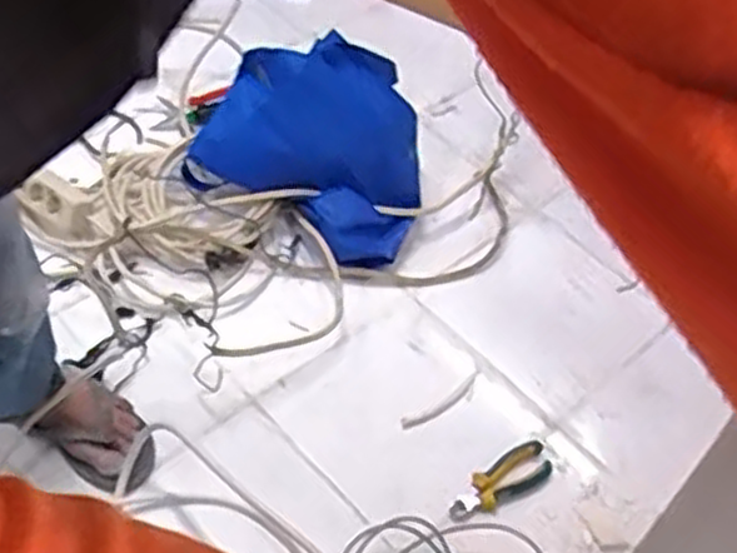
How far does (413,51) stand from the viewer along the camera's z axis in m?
1.904

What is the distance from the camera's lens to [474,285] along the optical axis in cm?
144.9

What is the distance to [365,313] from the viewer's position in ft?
4.511

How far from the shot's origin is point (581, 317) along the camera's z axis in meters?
1.410

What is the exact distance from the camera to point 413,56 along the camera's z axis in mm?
1907

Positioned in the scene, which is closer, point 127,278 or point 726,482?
point 726,482

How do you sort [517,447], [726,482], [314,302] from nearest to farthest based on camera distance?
[726,482] < [517,447] < [314,302]

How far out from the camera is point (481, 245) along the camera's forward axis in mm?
1480

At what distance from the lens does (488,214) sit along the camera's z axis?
1.512 meters

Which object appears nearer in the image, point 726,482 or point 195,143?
point 726,482

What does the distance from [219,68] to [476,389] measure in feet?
2.513

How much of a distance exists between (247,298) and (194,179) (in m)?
0.218

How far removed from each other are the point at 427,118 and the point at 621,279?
487 millimetres

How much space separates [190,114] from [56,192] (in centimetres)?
29.8

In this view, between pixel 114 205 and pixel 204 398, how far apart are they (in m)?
0.361

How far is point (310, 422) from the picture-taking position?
1.258m

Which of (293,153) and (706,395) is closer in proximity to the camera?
(706,395)

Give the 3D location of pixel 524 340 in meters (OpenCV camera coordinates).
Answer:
(0.239, 0.099, 1.384)

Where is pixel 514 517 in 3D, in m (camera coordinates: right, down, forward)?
(0.189, 0.311, 1.169)

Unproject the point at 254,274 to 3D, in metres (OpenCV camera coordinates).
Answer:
(-0.174, -0.003, 1.392)

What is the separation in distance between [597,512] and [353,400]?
0.364m

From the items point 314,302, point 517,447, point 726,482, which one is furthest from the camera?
point 314,302

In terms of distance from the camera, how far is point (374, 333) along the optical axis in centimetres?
136.1
